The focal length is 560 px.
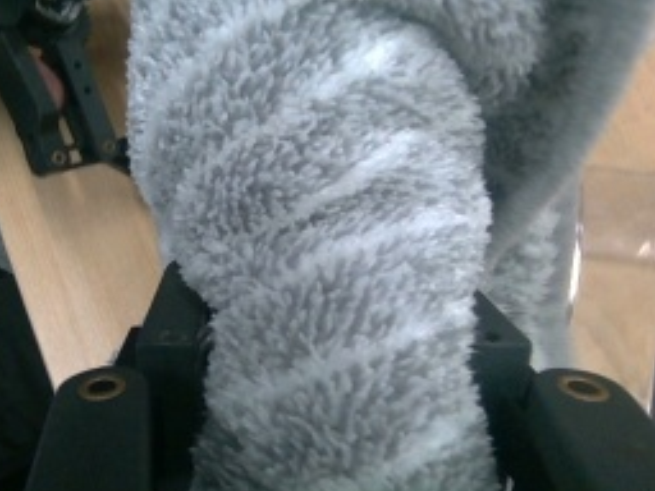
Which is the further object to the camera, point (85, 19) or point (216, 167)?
point (85, 19)

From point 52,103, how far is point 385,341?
183mm

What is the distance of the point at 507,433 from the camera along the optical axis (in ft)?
0.250

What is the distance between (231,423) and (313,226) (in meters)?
0.028

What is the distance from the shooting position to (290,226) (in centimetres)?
7.3

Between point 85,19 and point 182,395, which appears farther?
point 85,19

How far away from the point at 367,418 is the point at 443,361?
1.2 centimetres

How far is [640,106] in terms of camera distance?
0.276 m

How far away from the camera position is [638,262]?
254 millimetres

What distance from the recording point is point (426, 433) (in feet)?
0.223

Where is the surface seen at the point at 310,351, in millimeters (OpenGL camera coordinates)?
(-2, -13, -70)

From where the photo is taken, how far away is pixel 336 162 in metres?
0.073

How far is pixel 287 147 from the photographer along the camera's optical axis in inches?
2.87

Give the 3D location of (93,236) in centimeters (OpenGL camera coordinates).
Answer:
(-11.3, 0.4, -25.7)

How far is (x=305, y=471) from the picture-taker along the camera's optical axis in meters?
0.068

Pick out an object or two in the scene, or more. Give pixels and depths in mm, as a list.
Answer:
- towel (331, 274): 71 mm

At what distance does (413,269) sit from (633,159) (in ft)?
0.775

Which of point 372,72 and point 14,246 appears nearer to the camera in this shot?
point 372,72
